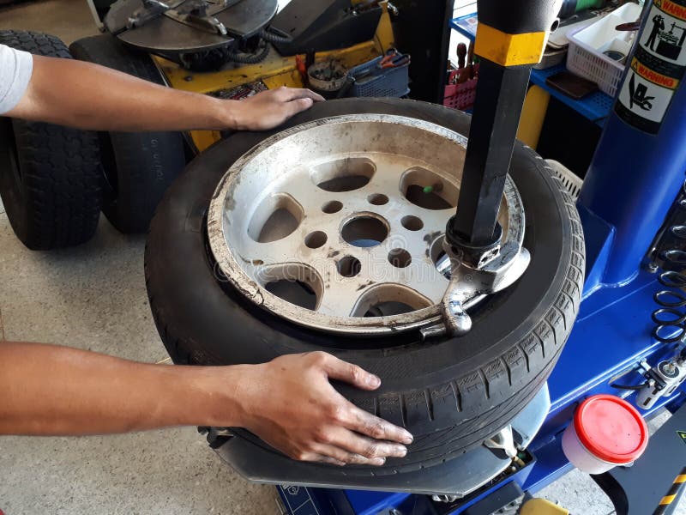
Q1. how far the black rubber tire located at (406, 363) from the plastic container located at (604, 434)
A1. 41.8 cm

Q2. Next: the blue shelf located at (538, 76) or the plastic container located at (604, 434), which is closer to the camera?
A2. the plastic container

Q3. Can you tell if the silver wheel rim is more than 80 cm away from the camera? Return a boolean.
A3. true

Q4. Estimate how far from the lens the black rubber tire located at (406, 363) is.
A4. 97.9 cm

